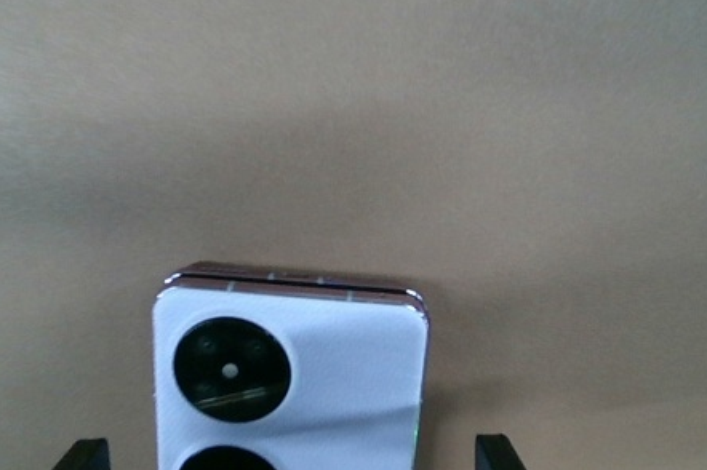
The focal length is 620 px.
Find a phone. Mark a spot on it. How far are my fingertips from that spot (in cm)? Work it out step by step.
Where the fingertips would meet: at (294, 448), depth: about 16.4 cm
Phone: at (290, 371), depth: about 16.3 cm
Ahead = object depth - fingertip depth = 16.3 - 16.4 = -0.1 cm
Right of the fingertips: about -0.1 cm
Down from the fingertips: about -2.1 cm
Total distance = sqrt(ahead^2 + right^2 + down^2) = sqrt((-0.1)^2 + (-0.1)^2 + (-2.1)^2) = 2.1 cm
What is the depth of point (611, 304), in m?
0.171
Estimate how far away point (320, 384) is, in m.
0.164
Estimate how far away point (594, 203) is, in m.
0.163
